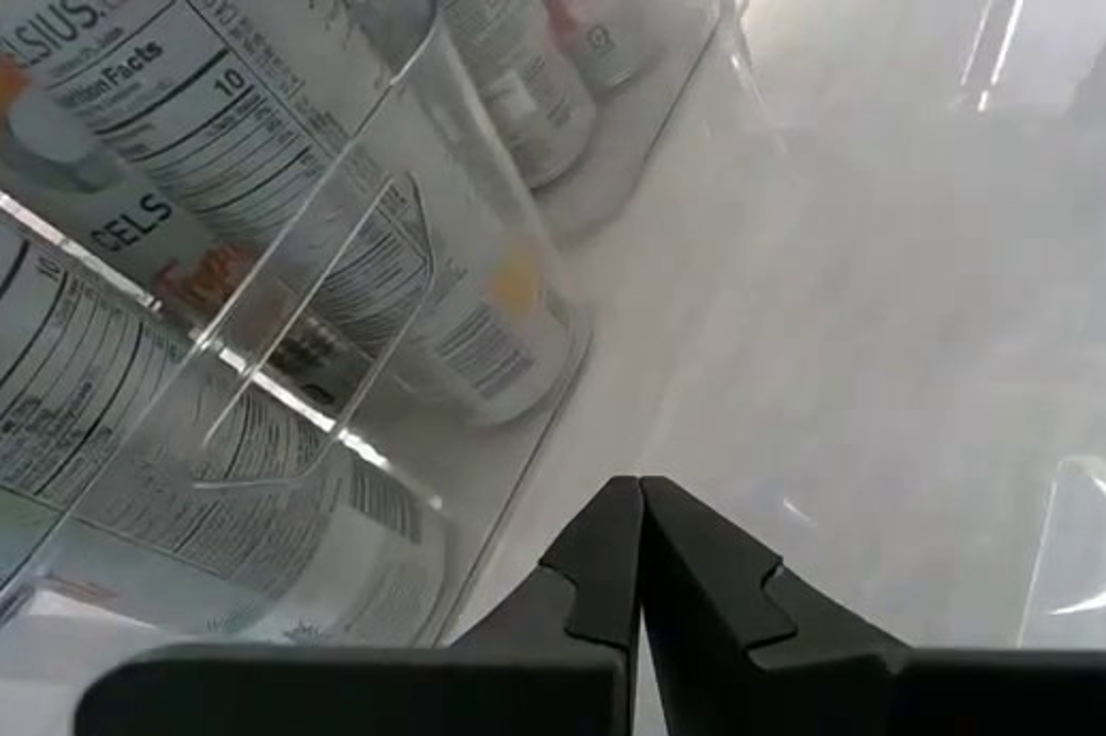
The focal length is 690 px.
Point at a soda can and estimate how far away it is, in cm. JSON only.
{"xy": [225, 88], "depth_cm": 13.3}
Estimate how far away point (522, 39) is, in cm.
24.2
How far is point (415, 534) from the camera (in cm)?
19.0
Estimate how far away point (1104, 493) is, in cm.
14.2
